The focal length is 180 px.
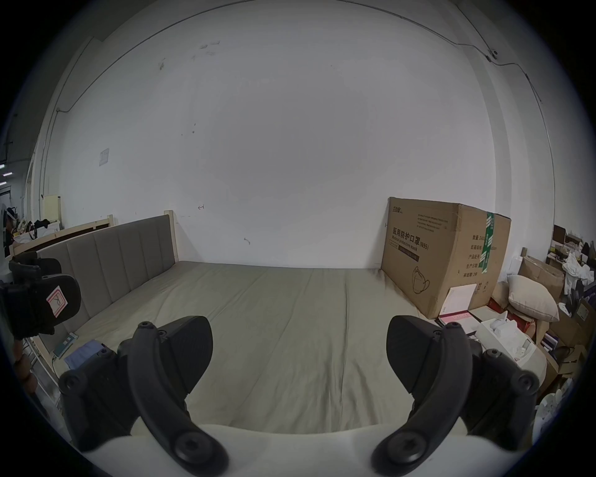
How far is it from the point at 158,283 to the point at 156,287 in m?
0.039

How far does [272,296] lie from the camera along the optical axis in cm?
78.9

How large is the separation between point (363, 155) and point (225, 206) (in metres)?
0.938

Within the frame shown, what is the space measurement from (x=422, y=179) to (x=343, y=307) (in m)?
1.036

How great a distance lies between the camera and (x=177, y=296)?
692 mm

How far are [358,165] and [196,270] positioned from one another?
1220 millimetres

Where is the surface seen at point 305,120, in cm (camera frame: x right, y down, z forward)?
(4.5, -73.7, 93.7)

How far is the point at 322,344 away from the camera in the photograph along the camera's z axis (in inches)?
19.72

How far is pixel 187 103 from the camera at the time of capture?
2.889 feet

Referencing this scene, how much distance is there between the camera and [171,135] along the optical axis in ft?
3.085

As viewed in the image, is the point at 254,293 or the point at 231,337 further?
the point at 254,293

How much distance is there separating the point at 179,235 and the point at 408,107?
1926 mm

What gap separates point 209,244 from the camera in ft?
3.716

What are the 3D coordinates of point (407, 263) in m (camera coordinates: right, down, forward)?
(0.585, 0.130, 0.823)

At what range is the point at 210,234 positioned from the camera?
1.118 m

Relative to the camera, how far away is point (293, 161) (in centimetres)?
100.6

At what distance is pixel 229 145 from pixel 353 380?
129.8cm

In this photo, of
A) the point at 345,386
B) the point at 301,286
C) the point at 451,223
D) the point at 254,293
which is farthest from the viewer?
the point at 301,286

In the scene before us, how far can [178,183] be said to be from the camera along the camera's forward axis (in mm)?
1030

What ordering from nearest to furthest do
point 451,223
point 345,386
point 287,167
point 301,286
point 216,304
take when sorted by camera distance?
point 345,386
point 451,223
point 216,304
point 301,286
point 287,167

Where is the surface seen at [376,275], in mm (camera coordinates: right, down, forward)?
(493, 233, 1026)

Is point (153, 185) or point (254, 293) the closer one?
point (254, 293)

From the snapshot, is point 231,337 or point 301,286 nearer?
point 231,337
